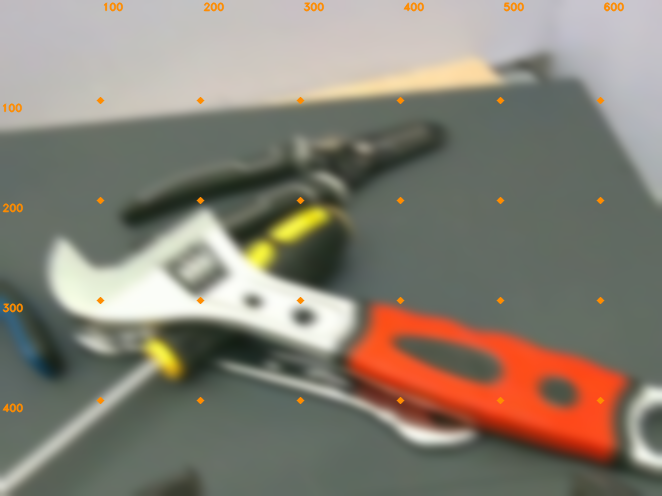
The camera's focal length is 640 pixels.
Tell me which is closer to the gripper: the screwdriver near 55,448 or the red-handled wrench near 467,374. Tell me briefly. Go with the red-handled wrench.
